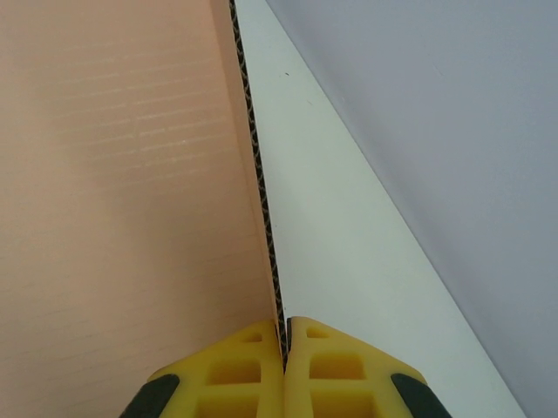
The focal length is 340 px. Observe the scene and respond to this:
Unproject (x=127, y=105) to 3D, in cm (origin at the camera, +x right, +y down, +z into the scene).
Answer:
(-4.7, -3.2, 10.5)

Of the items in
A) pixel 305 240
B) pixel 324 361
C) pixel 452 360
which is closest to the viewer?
pixel 324 361

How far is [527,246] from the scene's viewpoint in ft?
1.345

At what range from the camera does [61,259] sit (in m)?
0.104

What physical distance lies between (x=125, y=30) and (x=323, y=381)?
0.111 metres

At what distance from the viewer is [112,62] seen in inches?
4.09

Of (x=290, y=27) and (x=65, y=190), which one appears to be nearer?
(x=65, y=190)

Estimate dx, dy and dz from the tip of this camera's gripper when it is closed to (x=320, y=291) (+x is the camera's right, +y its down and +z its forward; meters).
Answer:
(0.035, 0.039, 0.215)

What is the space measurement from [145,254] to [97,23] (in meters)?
0.073

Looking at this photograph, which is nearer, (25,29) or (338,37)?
(25,29)

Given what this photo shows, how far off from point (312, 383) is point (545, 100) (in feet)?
1.352

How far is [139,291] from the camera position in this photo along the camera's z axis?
0.346 feet

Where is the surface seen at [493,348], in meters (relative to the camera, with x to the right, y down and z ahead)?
(0.306, 0.202, 0.485)

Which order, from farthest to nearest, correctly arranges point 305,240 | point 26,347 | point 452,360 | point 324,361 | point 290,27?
point 290,27 > point 452,360 > point 305,240 > point 26,347 > point 324,361

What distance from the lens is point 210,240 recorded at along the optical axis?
0.350 ft

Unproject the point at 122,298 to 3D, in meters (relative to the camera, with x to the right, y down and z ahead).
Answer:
(-0.049, 0.028, 0.105)

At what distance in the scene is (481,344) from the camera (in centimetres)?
48.8

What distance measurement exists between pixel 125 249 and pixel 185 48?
0.213 feet

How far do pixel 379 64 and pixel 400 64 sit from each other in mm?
26

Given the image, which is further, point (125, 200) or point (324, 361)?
point (125, 200)

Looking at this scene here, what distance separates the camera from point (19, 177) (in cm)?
10.4

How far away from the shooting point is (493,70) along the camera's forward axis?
35.8 centimetres

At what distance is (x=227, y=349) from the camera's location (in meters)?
0.074

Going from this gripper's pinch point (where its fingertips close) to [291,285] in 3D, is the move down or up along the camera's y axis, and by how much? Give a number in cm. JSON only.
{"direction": "down", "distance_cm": 3.0}

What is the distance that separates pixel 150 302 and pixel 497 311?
0.507 metres

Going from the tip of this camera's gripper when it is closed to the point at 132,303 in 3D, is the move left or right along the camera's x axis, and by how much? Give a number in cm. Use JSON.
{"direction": "left", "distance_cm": 4.7}

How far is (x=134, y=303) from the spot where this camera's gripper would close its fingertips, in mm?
48
